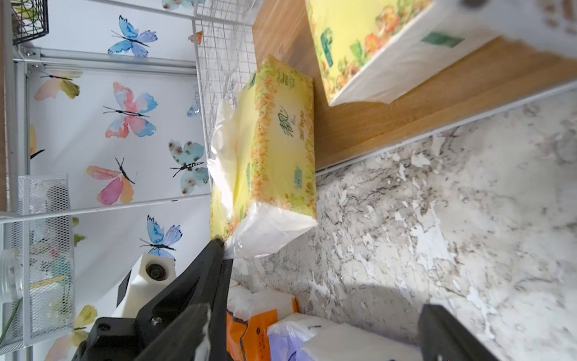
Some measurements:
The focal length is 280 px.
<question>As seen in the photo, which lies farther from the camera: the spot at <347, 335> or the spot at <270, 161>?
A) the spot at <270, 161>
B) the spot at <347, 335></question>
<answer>B)</answer>
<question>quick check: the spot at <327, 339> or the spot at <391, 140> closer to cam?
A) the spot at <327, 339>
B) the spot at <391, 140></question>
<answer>B)</answer>
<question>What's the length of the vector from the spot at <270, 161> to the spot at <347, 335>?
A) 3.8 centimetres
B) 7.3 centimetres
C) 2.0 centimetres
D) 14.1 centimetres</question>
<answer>D)</answer>
